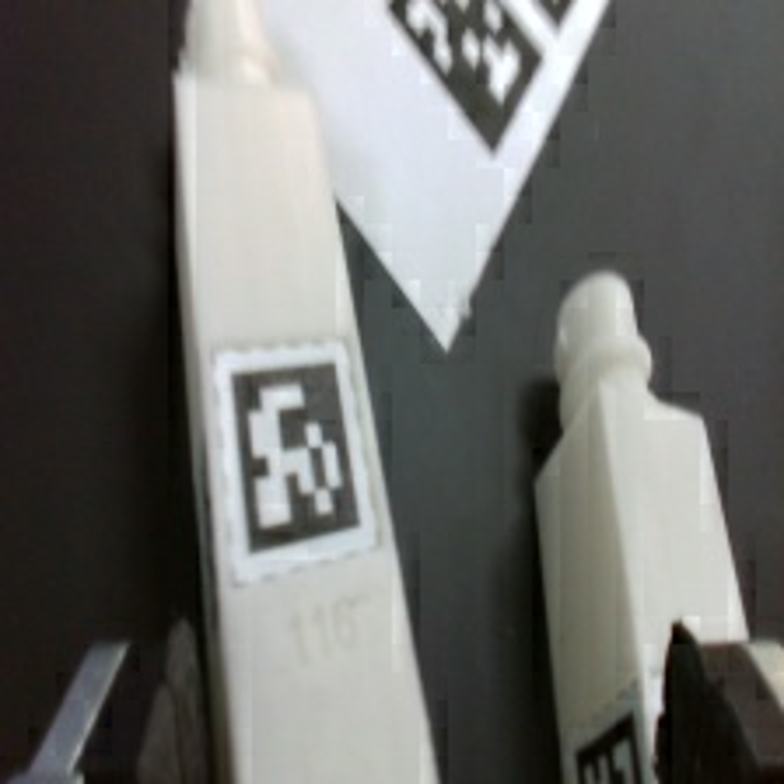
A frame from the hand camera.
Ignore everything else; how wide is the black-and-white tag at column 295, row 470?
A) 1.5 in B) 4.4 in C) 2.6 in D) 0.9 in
D) 0.9 in
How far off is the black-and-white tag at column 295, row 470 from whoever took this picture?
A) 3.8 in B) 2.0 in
A) 3.8 in
